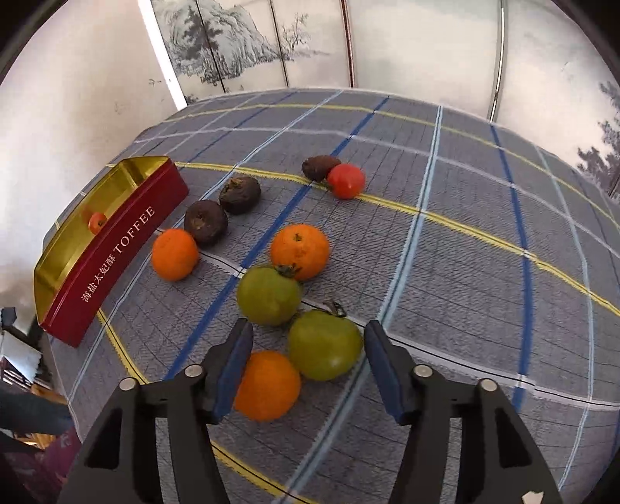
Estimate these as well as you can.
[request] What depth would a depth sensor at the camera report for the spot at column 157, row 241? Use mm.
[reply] 158 millimeters
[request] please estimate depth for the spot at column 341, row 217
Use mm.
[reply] 186 millimeters
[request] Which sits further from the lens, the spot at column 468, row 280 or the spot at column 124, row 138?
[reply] the spot at column 124, row 138
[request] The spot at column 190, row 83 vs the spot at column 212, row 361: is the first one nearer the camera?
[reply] no
